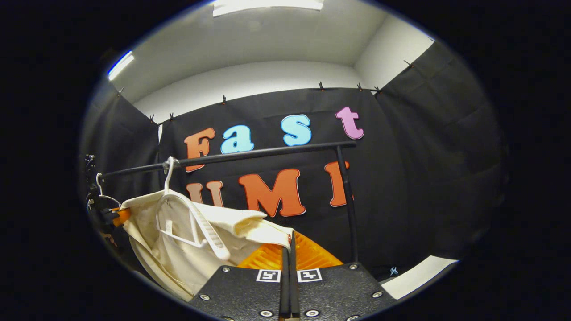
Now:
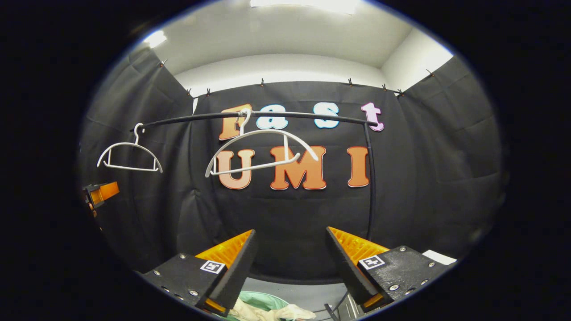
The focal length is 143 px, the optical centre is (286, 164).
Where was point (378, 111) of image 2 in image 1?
[355, 116]
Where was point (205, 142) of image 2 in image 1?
[175, 174]
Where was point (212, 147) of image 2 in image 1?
[182, 179]
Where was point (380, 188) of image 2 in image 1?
[368, 202]
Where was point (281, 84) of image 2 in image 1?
[245, 99]
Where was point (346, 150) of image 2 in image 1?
[323, 167]
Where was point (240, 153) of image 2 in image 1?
[208, 185]
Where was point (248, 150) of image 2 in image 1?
[215, 181]
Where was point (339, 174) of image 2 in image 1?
[319, 195]
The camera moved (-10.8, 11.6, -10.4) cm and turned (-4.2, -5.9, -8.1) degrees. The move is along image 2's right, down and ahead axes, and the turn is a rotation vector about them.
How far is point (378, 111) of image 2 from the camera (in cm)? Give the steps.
Match in image 1: (355, 116)
Lens distortion: too large to triangulate
Depth ≈ 99.8 cm
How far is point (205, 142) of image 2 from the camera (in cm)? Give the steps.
Match in image 1: (175, 174)
Lens distortion: too large to triangulate
Depth ≈ 105.1 cm
